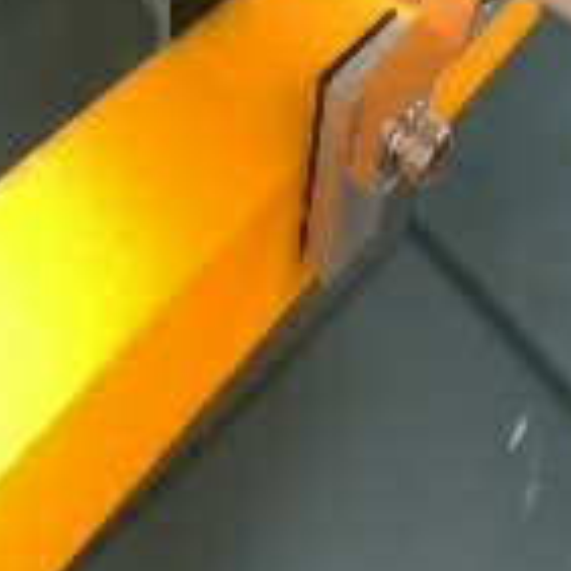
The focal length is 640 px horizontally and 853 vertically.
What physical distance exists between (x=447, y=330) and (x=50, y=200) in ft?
1.08

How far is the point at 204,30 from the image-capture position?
0.493 ft

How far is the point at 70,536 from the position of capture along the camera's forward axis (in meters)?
0.12

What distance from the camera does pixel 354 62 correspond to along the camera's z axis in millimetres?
121

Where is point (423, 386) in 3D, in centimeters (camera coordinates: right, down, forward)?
(8.2, 4.6, 39.1)

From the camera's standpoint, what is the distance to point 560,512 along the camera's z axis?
1.202 feet

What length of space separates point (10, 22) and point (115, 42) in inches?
1.97

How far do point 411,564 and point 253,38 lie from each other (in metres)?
0.26

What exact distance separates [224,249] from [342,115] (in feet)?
0.10

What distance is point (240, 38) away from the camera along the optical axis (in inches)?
5.91

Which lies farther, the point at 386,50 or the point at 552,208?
the point at 552,208

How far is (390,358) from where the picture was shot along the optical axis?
398 millimetres

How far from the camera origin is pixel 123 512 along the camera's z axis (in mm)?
330

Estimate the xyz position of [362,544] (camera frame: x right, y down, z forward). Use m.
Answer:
(0.040, 0.104, 0.342)

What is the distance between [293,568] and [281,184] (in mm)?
237

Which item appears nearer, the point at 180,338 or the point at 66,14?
the point at 180,338

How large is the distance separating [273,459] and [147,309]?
256mm

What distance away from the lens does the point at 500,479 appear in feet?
1.21

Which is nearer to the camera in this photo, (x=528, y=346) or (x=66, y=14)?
(x=66, y=14)

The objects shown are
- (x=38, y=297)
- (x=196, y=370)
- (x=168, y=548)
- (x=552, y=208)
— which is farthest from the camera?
(x=552, y=208)

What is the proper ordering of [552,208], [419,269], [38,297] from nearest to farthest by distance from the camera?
[38,297]
[552,208]
[419,269]

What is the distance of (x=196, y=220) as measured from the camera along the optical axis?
0.403 feet

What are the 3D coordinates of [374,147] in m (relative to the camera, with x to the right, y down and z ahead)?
(0.016, -0.019, 0.119)
